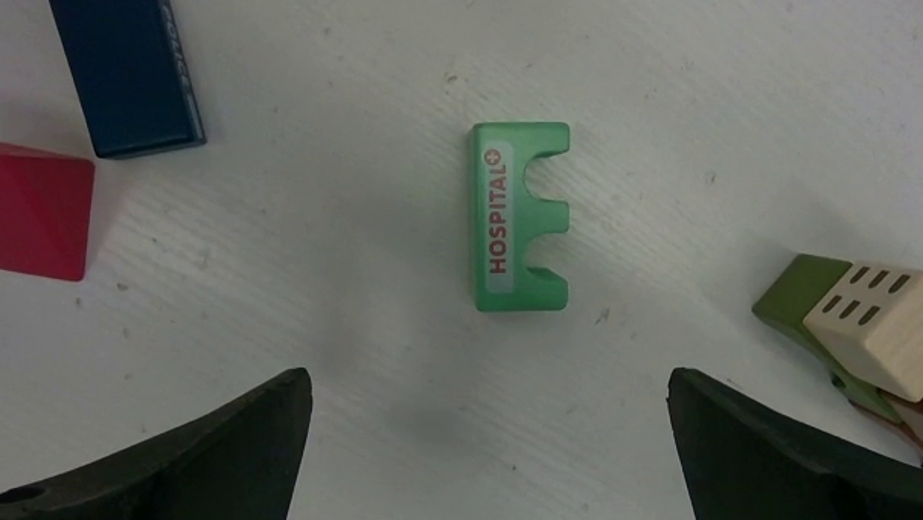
Which sits closer to the frame's right border: the green block located at (512, 217) or the red block located at (46, 188)? Format: JSON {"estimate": "the green block"}
To centre the red block located at (46, 188) in the next shot, should the wrist yaw right or left? Format: JSON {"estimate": "left"}
